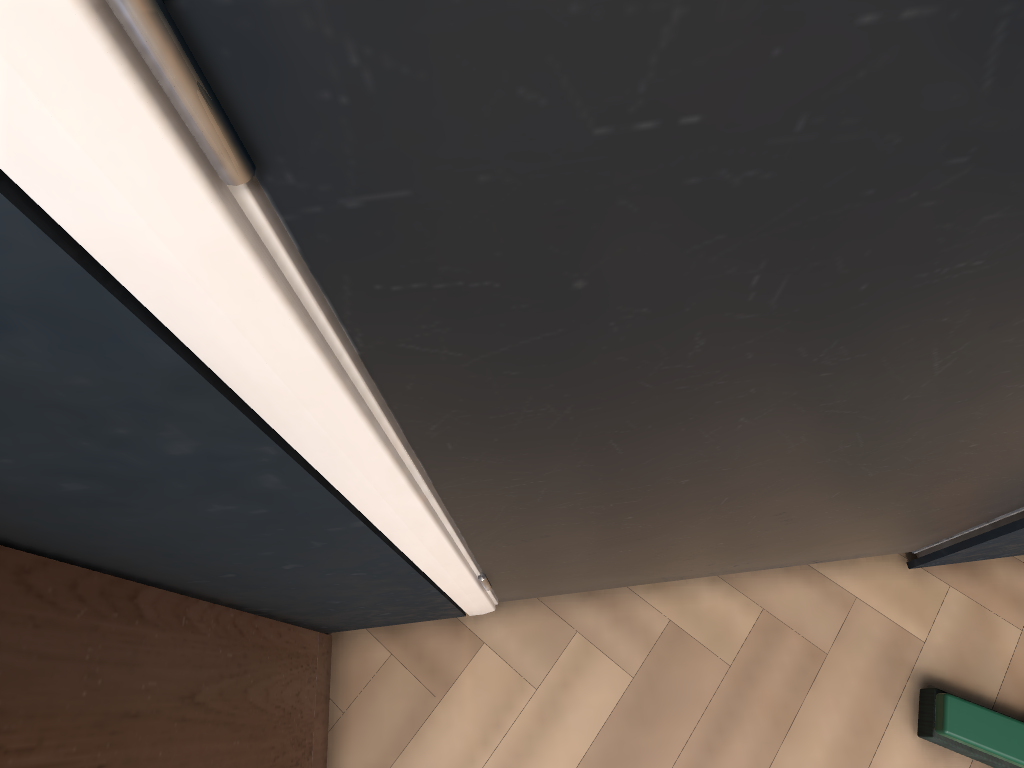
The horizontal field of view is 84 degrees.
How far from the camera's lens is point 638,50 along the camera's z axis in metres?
0.167

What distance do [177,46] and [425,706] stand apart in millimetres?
1068

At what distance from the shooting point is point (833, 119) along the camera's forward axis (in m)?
0.196

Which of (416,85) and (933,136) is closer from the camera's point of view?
(416,85)

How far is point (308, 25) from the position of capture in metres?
0.152

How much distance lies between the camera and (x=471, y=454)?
423 millimetres

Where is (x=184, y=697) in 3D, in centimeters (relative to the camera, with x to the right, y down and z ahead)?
(-35.1, 33.6, 61.2)

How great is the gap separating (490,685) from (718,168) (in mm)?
1006

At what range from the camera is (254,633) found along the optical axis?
30.56 inches

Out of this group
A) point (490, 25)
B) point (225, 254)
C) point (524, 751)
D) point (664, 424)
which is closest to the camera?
point (490, 25)

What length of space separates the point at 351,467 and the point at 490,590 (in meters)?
0.627

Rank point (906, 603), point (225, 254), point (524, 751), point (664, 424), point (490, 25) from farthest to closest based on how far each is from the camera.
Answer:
point (906, 603) → point (524, 751) → point (664, 424) → point (225, 254) → point (490, 25)

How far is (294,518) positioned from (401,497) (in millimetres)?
91

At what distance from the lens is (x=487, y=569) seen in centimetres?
78.9

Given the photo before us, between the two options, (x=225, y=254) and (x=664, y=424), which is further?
(x=664, y=424)

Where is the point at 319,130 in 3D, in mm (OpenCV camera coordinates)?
(-60, -79, 179)

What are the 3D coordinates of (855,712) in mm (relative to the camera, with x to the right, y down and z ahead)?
(571, 546, 948)

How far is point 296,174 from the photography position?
0.631 feet

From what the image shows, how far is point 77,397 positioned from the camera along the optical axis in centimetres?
26.9

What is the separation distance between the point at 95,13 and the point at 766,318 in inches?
11.49

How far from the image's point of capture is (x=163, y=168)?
17.0cm

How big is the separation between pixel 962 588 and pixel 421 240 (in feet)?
4.075

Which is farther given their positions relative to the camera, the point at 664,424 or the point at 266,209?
the point at 664,424
